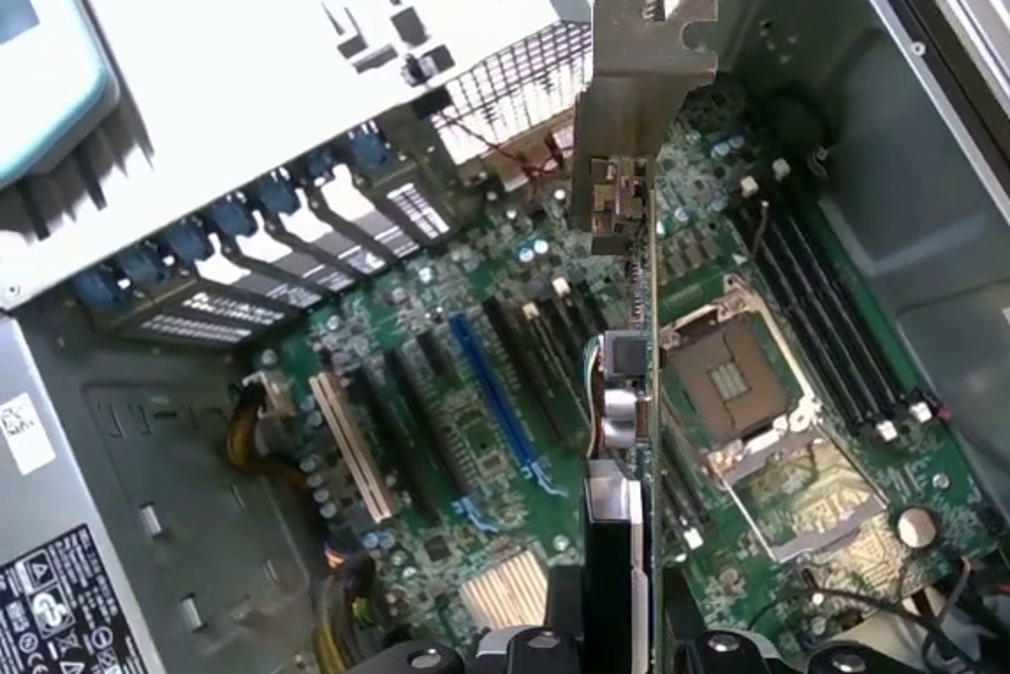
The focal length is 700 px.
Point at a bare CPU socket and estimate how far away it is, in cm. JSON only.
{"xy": [729, 379], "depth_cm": 37.6}
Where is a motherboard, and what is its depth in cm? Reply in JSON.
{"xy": [428, 396], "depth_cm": 38.5}
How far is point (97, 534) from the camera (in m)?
0.237
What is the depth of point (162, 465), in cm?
28.6
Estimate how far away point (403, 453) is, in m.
0.382
